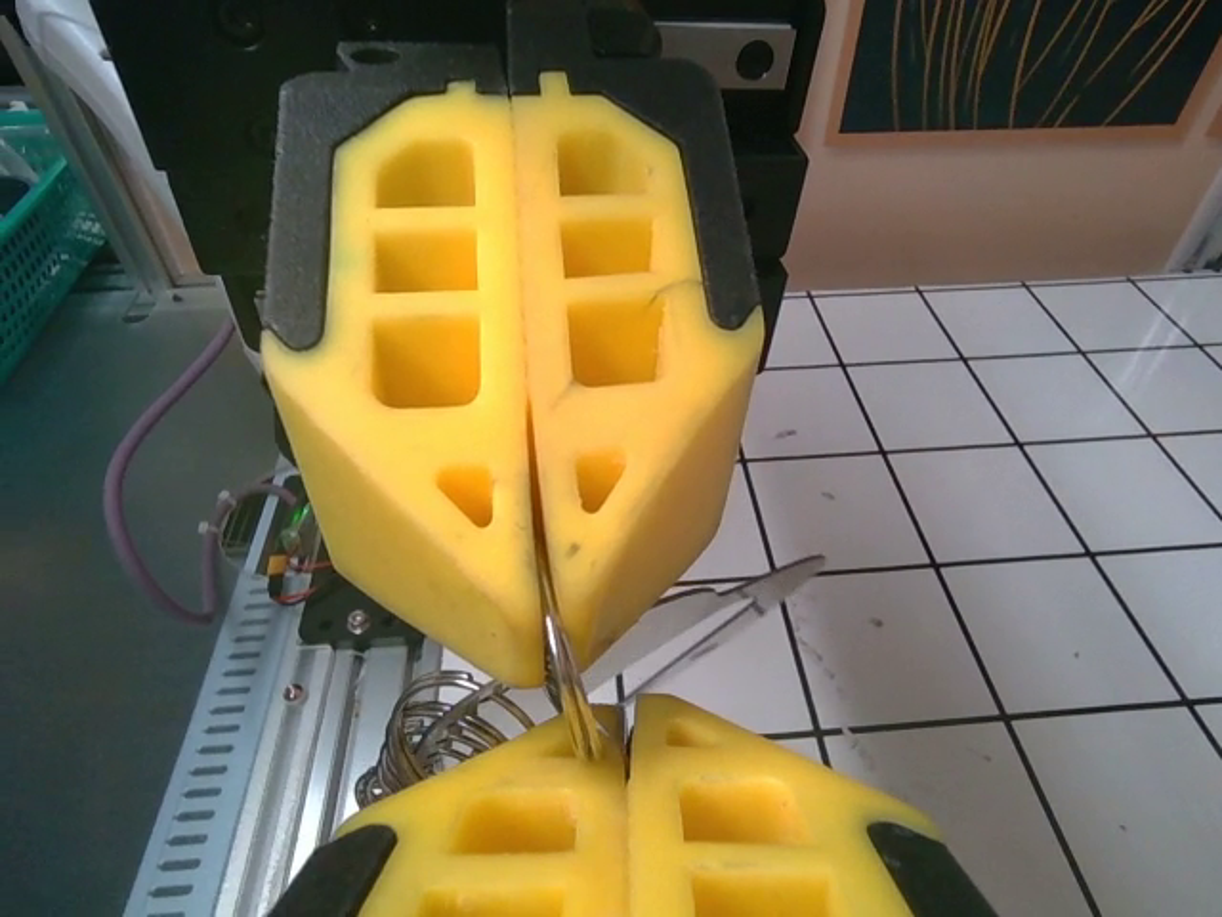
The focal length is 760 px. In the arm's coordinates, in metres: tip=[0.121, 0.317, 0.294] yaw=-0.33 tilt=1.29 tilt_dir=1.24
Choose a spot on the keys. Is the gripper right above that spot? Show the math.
Keys: at (736, 608)
Spot straight below the gripper: (627, 745)
Offset right in the picture: about 0.072 m
Offset up in the picture: about 0.218 m
Picture right, in the arm's axes = (cos(yaw), sin(yaw)) = (cos(-0.33), sin(-0.33)) = (0.946, -0.324)
Picture up, in the arm's axes = (-sin(yaw), cos(yaw)) = (0.324, 0.946)
Move = offset right * picture right + offset up * picture up = 0.072 * (0.946, -0.324) + 0.218 * (0.324, 0.946) = (0.139, 0.183) m
Goal = tip + move = (0.121, 0.317) + (0.139, 0.183) = (0.260, 0.500) m
Distance to move = sqrt(0.139^2 + 0.183^2) = 0.230 m
Lined up (within 0.02 m)? 0.230 >= 0.02, so no
